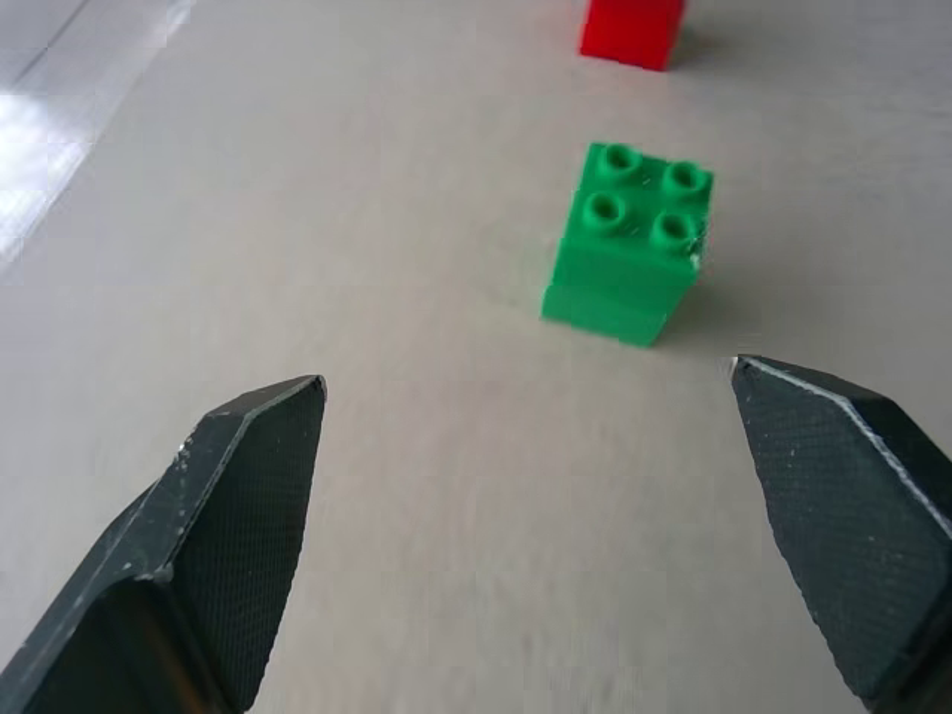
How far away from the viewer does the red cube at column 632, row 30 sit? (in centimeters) 19.4 centimeters
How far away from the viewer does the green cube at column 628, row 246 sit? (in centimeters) 13.2 centimeters
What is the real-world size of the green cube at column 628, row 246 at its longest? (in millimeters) 46 millimeters
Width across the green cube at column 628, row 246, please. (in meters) 0.031 meters
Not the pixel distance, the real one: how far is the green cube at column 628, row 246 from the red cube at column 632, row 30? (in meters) 0.106 meters
